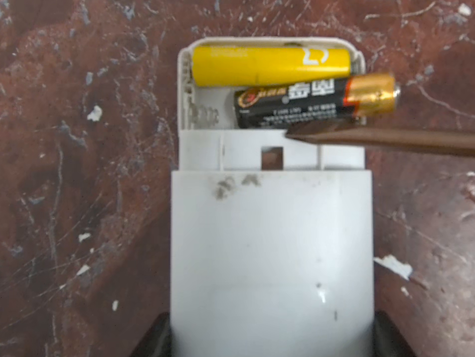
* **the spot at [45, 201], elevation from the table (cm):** 0.0
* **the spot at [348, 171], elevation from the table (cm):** 1.7
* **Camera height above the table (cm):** 10.6
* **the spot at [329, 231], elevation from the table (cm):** 2.0
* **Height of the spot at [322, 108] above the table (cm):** 1.8
